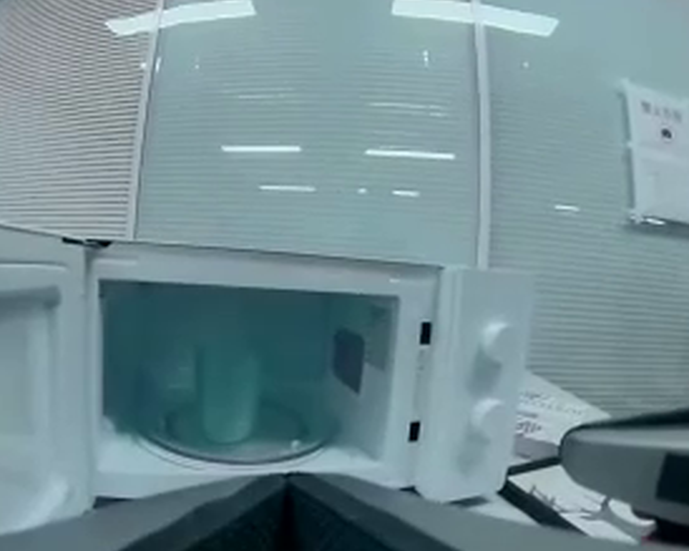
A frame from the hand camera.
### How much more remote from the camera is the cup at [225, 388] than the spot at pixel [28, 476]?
16.5 centimeters

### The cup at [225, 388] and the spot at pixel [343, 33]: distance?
118.1 centimeters

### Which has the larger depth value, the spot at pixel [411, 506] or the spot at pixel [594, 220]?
The spot at pixel [594, 220]

